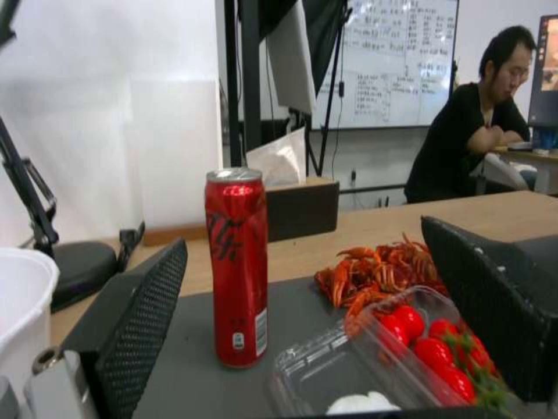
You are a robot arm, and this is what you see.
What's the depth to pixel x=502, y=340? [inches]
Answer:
3.0 inches.
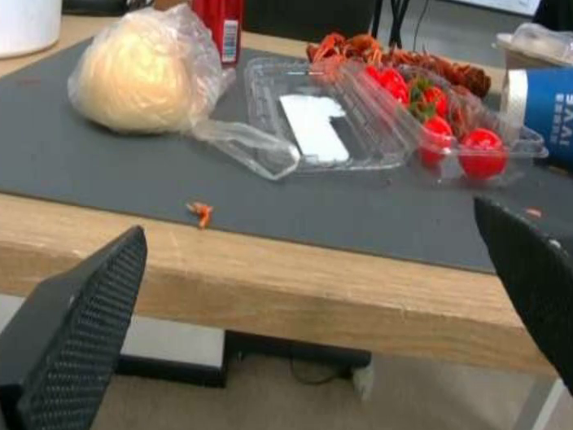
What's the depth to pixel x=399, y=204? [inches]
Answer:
10.0 inches.
